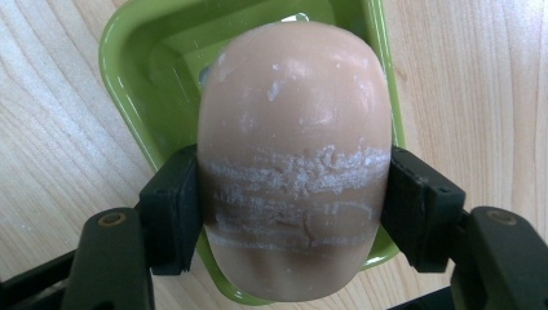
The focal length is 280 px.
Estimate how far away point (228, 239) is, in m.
0.085
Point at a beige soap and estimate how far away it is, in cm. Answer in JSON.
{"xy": [294, 125], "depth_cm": 7.0}
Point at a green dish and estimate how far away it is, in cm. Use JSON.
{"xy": [166, 35], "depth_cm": 10.7}
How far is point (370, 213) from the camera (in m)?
0.084
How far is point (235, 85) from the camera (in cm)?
7.2
